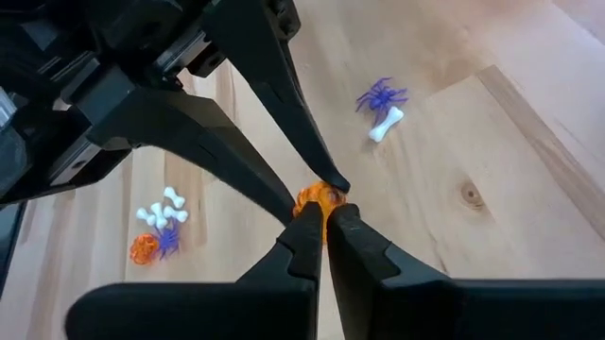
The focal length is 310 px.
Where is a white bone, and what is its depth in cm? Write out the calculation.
Location: (376, 133)
Endpoints: (372, 139), (398, 110)
Apparent size = √((398 - 372)² + (139 - 110)²) = 39 px
Real size ≈ 2.5 cm
Distance = focal length · real size / apparent size = 310 · 2.5 / 39 = 19.9 cm
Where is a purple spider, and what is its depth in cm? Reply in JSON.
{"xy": [381, 94], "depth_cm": 20.5}
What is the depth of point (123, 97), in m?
0.103
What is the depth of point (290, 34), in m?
0.137
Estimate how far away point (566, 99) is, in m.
0.154
